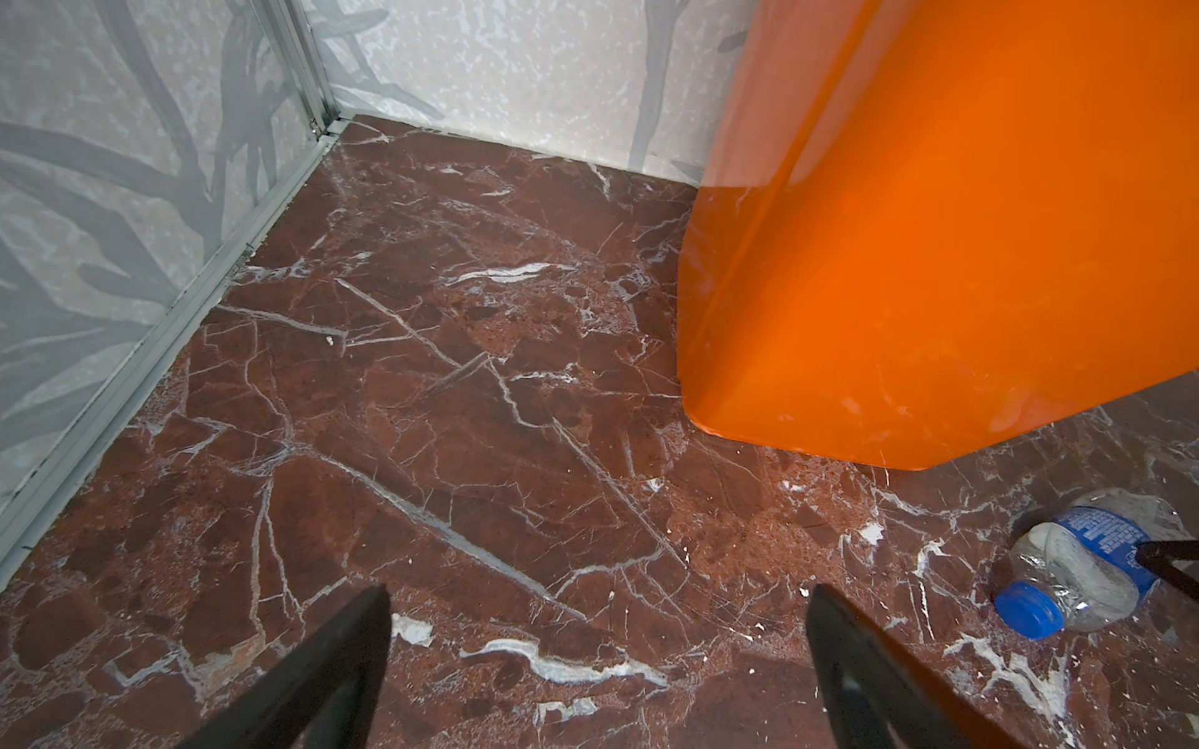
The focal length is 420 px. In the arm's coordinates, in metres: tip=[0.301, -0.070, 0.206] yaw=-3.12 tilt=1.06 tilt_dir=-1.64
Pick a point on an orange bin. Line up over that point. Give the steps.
Orange bin: pixel (938, 263)
Going straight down, the gripper lands at: (542, 652)
Offset right in the image ≈ 0.147 m
Offset up in the image ≈ 0.122 m
Image right, in the arm's axes = (cos(yaw), sin(yaw)) = (cos(-3.12), sin(-3.12)) = (-1.000, -0.022)
Image up, in the arm's axes = (-sin(yaw), cos(yaw)) = (0.022, -1.000)
Move = offset right * image right + offset up * image up = 0.147 * (-1.000, -0.022) + 0.122 * (0.022, -1.000) = (-0.144, -0.125) m
Goal = tip + move = (0.301, -0.070) + (-0.144, -0.125) = (0.157, -0.195) m
Length of the move = sqrt((-0.144)^2 + (-0.125)^2) = 0.191 m
Lined up to begin with (within 0.02 m)? 0.191 >= 0.02, so no
